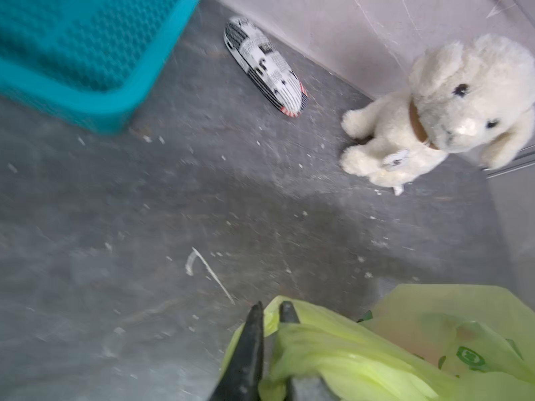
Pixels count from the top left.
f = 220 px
camera to the teal basket at x=74, y=57 distance pls
Report lengths in millimeters.
Maybe 238 mm.
What left-right and up-down translation of the end effector aligns it with the teal basket at x=74, y=57, leaving depth alone? Report lengths in millimeters.
About 209 mm to the left and 100 mm up.
